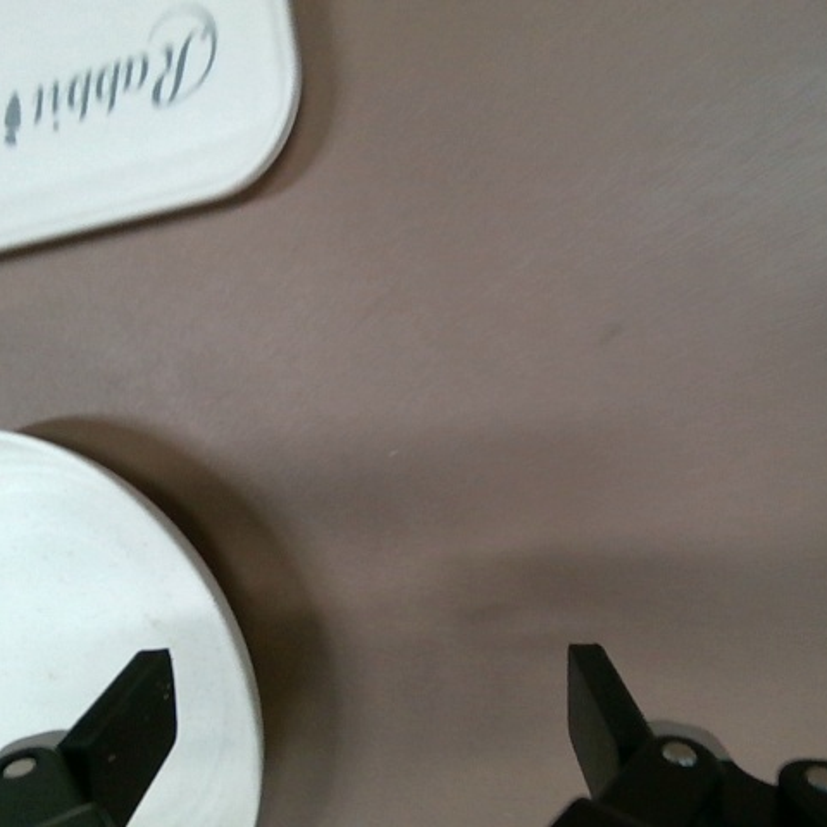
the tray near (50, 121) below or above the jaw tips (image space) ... Above
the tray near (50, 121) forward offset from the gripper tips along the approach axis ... 0.067 meters
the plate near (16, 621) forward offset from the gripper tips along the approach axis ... 0.074 meters
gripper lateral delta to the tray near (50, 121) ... Left by 0.106 meters
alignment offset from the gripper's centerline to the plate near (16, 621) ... Left by 0.133 meters, then down by 0.023 meters
